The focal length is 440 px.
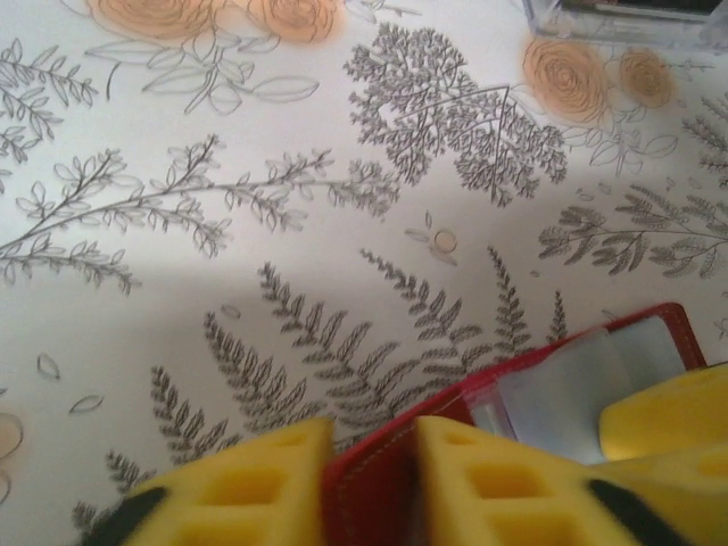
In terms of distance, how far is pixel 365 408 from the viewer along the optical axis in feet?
0.399

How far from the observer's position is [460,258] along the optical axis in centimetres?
14.0

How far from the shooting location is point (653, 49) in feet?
0.624

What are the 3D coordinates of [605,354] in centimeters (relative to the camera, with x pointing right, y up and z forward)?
(7.8, -2.6, 14.4)

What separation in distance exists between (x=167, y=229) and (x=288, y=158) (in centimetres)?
4.0

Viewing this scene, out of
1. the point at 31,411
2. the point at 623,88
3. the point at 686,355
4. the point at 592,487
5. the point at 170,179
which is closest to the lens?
the point at 592,487

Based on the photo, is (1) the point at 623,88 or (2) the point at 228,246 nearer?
(2) the point at 228,246

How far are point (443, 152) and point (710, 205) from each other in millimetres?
120

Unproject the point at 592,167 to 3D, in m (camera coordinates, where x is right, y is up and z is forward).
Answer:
(0.084, 0.040, 0.165)

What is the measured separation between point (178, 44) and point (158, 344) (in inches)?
3.41

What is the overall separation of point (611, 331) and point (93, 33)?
182 millimetres

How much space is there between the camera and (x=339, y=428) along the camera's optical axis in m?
0.119

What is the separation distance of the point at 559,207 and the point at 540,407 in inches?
2.76

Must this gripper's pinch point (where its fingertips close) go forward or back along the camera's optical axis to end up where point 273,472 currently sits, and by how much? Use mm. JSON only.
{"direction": "back", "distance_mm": 24}

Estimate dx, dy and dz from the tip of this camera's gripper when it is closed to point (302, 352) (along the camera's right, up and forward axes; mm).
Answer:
(-20, 13, 26)

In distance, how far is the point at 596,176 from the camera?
16.5 centimetres

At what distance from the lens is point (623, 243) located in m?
0.161

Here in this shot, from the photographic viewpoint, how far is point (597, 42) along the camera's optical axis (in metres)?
0.181

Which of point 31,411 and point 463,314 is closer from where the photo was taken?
point 31,411

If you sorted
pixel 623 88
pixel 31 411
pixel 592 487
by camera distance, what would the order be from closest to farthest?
1. pixel 592 487
2. pixel 31 411
3. pixel 623 88

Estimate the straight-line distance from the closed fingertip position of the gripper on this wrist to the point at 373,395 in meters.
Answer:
0.029

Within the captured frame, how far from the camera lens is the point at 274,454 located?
0.073 metres

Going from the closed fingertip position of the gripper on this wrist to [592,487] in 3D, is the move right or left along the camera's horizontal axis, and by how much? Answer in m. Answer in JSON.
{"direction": "right", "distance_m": 0.030}

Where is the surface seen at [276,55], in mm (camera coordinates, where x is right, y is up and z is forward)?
(-28, 68, 137)

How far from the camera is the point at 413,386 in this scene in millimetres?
127

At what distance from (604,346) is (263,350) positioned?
0.358ft

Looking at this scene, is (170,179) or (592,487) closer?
(592,487)
